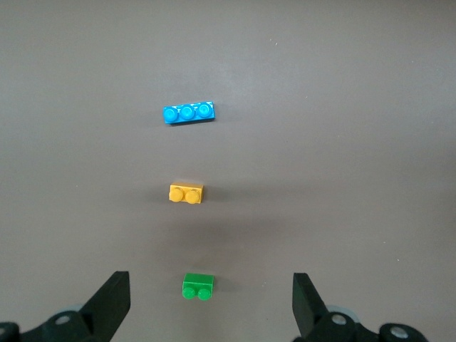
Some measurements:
Grasp planning: width of the yellow block? Roughly is fine.
=> About 37 millimeters.
Let me know the length of the yellow block. Roughly is fine.
=> About 62 millimeters.
How far into the scene is the yellow block, counting from the camera? Roughly is fine.
=> About 537 millimeters.
